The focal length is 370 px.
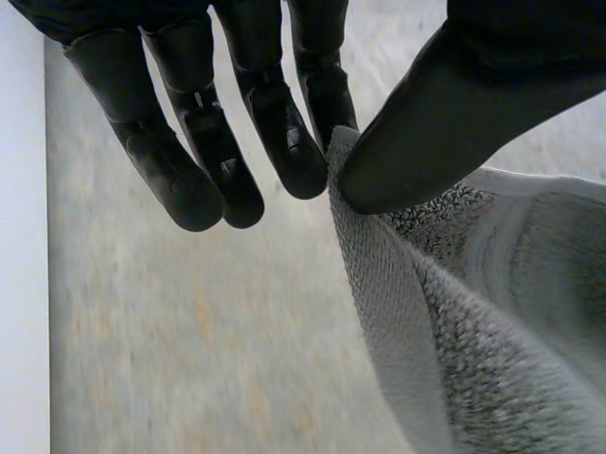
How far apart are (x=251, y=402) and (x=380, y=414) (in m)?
0.170

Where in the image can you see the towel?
(455, 313)

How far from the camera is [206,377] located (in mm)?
513

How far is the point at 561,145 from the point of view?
2.215ft

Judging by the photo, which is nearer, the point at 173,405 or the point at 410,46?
the point at 173,405

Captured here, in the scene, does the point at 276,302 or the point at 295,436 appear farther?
the point at 276,302

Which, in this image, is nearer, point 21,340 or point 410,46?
point 21,340

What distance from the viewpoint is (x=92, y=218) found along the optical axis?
2.039 feet

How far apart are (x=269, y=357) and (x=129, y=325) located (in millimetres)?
217

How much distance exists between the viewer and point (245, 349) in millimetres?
526

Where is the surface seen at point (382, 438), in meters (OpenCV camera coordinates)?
(0.099, 0.266, 0.470)

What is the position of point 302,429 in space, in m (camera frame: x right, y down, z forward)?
(-0.002, 0.258, 0.477)

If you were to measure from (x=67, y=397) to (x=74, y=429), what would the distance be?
0.145ft

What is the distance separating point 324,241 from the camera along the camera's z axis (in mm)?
586

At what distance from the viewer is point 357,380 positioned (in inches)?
19.67

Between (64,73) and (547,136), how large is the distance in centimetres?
95.9

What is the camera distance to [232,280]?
22.44 inches

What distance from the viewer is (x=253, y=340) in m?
0.530
